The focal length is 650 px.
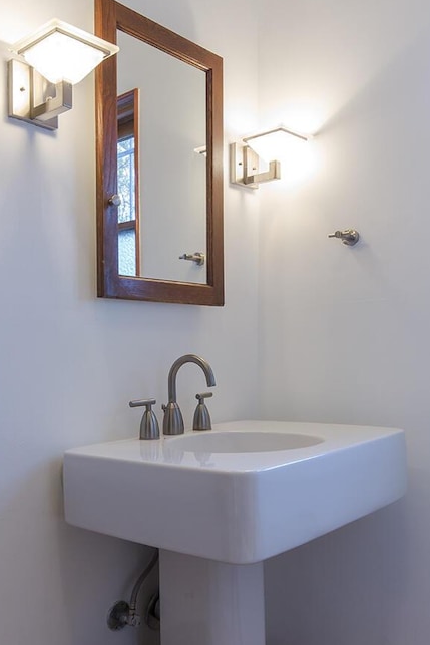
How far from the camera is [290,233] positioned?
6.52 ft

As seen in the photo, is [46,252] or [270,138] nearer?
[46,252]

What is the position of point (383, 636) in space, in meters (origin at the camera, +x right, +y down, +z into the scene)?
(0.45, 0.84, 1.71)

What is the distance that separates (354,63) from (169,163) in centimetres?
59

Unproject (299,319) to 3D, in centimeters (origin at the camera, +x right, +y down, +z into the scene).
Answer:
(25, -1, 195)

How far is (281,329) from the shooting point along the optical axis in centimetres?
199

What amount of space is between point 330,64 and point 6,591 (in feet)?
5.25

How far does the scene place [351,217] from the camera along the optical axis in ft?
6.05

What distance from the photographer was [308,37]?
1.96 metres

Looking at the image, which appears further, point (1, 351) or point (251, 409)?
point (251, 409)

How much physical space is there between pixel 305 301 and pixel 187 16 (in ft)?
2.75

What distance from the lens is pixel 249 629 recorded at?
143 centimetres

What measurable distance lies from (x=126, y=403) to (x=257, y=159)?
859mm

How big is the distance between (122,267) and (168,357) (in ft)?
0.94

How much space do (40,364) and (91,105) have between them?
0.61 m

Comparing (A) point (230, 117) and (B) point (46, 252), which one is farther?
(A) point (230, 117)

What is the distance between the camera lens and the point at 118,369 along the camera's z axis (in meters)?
1.58

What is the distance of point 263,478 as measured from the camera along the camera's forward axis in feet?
3.70

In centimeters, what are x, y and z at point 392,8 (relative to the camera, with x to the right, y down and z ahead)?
(46, -81, 179)

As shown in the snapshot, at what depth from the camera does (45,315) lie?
4.65 feet

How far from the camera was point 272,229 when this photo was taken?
6.65ft
